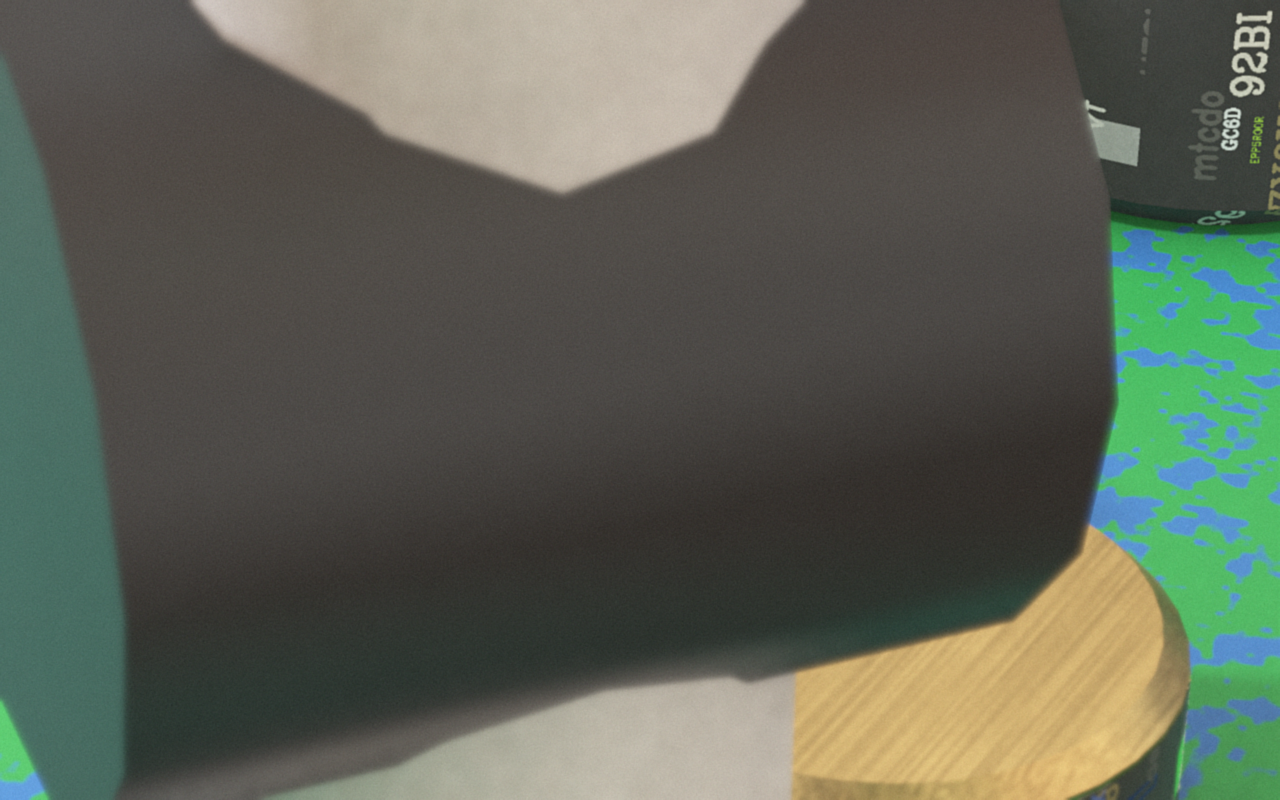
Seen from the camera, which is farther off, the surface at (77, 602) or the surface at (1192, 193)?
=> the surface at (1192, 193)
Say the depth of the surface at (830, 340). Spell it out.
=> thirteen inches
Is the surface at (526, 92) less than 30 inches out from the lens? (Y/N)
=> Y
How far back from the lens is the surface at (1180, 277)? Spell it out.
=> twenty-six inches
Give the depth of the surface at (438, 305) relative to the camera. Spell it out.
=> twelve inches
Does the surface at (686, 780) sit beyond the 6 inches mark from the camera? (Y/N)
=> Y
